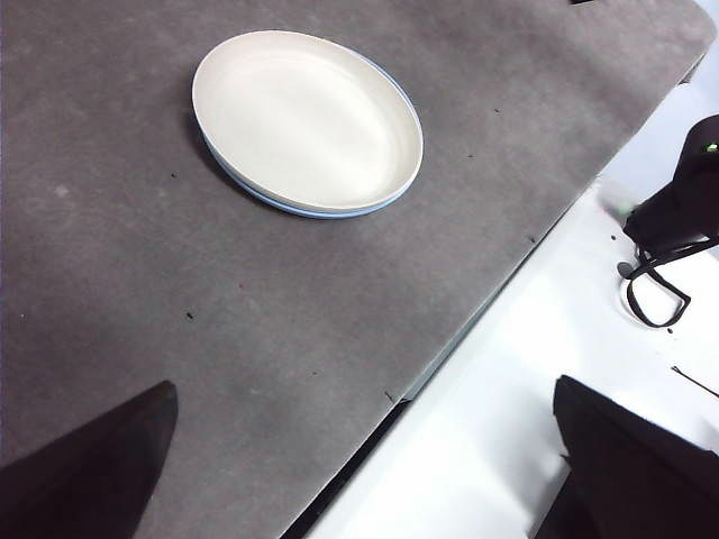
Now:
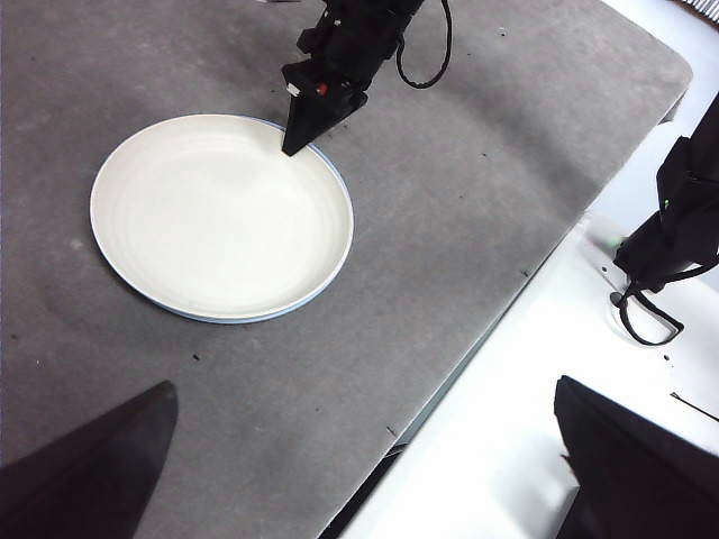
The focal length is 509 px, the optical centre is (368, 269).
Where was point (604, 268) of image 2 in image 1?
[614, 237]
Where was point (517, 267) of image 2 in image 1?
[524, 233]
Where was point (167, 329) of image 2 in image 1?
[160, 285]
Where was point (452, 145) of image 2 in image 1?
[463, 99]
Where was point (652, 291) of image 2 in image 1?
[662, 265]
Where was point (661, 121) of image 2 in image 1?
[679, 83]
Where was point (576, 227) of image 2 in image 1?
[587, 192]
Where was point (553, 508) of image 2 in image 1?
[549, 478]
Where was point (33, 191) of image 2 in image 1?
[15, 132]
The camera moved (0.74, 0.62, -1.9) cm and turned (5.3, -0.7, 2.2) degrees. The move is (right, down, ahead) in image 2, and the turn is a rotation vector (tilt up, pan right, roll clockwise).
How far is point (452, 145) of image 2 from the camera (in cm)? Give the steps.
Same point in image 1: (463, 99)
Lens distortion: small
With the camera's turn undone = (463, 99) rotated by (-5.3, 0.7, -2.2) degrees = (461, 146)
Shift in x = 461 − 452 = 9 px, too small to triangulate
Estimated depth ≈ 58.6 cm
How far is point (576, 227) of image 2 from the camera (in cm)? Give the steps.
Same point in image 1: (587, 192)
Lens distortion: small
With the camera's turn undone = (587, 192) rotated by (-5.3, 0.7, -2.2) degrees = (590, 231)
Shift in x = 590 − 576 = 14 px
Pixels from centre = 590 − 368 = 222 px
Depth = (focal length × move right − pixels from centre × move ahead) / shift = (509 × 0.74 − 222 × (-1.9)) / 14 = (376.66 − (-421.8)) / 14 = 798.46 / 14 = 57.0 cm
